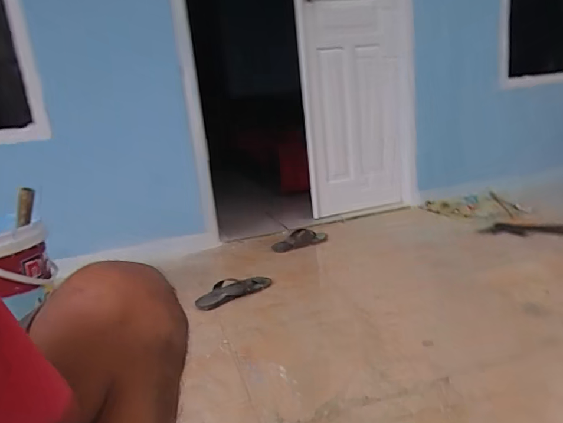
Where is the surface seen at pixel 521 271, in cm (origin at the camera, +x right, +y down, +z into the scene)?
(79.8, 19.9, 140.1)

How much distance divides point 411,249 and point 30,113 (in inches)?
66.29

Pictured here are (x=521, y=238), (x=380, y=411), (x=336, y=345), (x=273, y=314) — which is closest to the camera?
(x=380, y=411)

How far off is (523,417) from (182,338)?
0.750 metres

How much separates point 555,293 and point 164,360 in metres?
1.256

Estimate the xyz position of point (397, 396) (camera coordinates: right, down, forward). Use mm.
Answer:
(250, 398, 909)

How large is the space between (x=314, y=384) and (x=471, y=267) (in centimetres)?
86.4

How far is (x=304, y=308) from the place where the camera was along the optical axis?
136.2 cm

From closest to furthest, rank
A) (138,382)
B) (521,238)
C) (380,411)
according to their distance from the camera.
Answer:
1. (138,382)
2. (380,411)
3. (521,238)

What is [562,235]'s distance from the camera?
1669 millimetres

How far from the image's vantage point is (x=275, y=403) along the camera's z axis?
3.019 feet

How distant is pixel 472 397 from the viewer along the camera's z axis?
89.5cm

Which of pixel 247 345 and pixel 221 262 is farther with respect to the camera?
pixel 221 262

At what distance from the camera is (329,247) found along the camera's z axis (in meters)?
1.904

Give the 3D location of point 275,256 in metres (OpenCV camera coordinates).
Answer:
(-0.028, 0.200, 1.896)

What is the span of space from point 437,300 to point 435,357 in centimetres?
34.4

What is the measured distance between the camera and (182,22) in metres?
2.550

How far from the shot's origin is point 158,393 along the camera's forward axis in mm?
395

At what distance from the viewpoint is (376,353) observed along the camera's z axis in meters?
1.051

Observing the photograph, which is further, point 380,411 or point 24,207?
point 24,207

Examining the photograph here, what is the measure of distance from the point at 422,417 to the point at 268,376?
14.11 inches

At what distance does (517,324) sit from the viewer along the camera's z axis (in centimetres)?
114.0

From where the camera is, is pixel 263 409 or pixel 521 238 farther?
pixel 521 238
